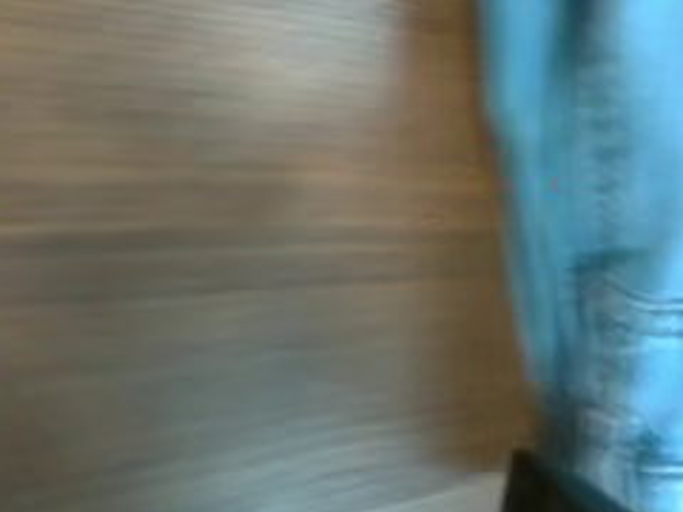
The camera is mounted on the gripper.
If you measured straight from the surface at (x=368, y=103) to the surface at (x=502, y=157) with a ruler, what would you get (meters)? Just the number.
0.059
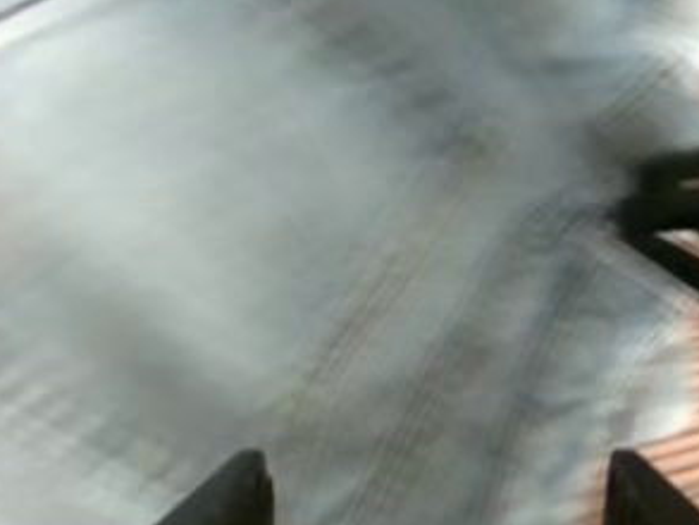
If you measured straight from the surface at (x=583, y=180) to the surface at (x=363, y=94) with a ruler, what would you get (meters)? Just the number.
0.090
